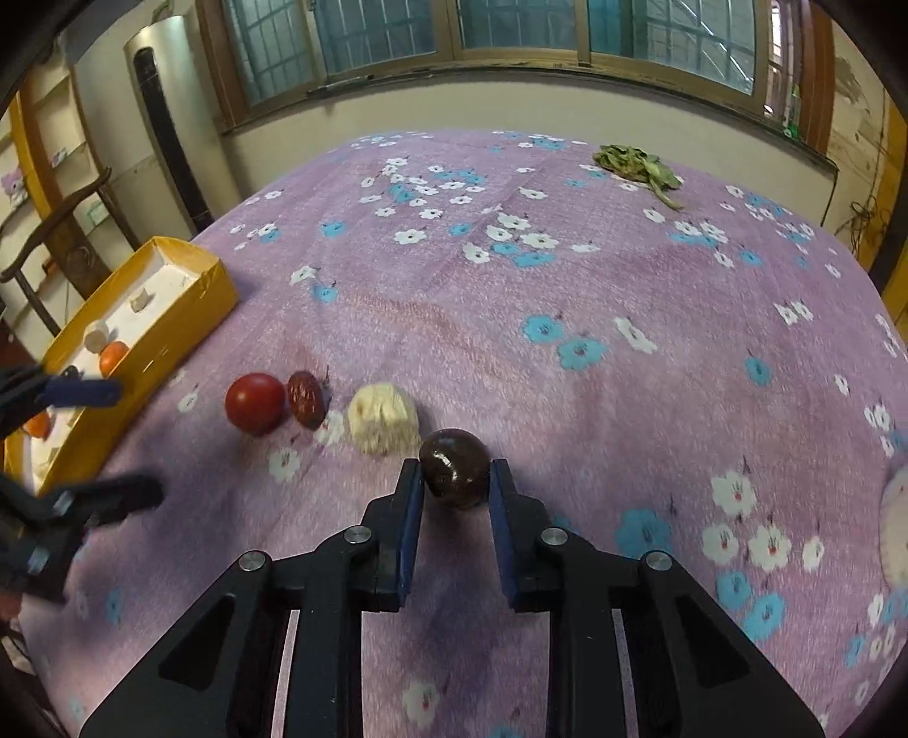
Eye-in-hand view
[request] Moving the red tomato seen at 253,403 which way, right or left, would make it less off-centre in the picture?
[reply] right
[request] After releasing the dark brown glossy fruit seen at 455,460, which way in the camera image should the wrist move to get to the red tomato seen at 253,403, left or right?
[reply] left
